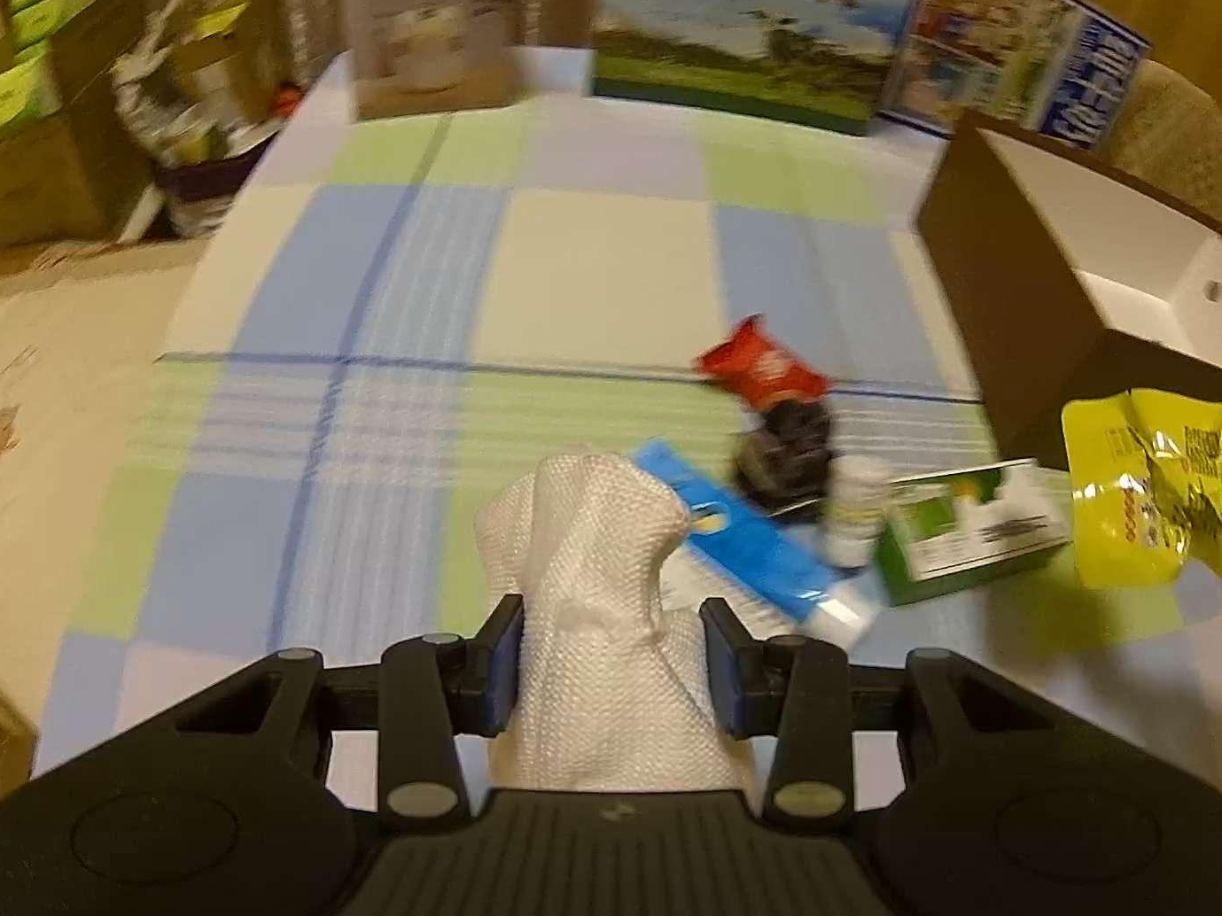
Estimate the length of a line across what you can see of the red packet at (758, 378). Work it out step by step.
Actual size ≈ 3.8 cm
Endpoints: (740, 399), (787, 348)
Size in pixels = sqrt((787 - 740)^2 + (399 - 348)^2) = 69 px
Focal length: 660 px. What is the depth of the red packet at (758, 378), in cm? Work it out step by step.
Distance = focal length * actual size / size in pixels = 660 * 3.8 / 69 = 36.3 cm
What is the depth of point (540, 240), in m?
0.41
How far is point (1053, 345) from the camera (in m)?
0.31
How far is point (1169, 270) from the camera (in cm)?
47.8
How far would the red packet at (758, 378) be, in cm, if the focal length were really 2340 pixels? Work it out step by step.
Distance = focal length * actual size / size in pixels = 2340 * 3.8 / 69 = 128.9 cm
